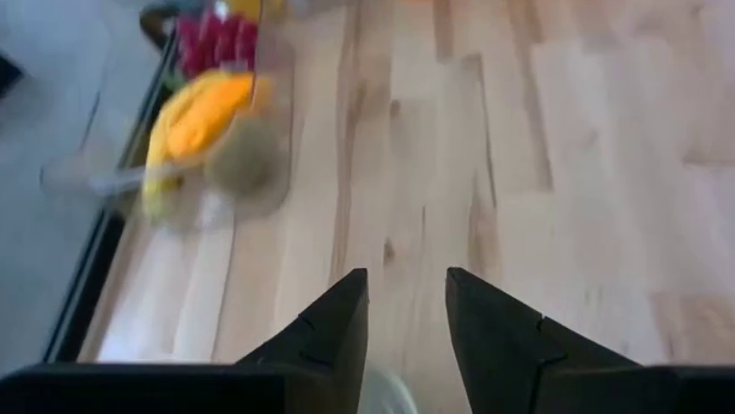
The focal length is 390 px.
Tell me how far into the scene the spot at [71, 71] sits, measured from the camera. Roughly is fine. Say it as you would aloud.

two hundred thirty-four centimetres

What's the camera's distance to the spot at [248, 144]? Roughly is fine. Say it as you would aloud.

thirty-four centimetres

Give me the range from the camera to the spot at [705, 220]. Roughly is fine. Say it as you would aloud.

twenty-five centimetres

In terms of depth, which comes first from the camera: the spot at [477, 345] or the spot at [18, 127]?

the spot at [477, 345]

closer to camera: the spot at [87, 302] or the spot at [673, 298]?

the spot at [673, 298]

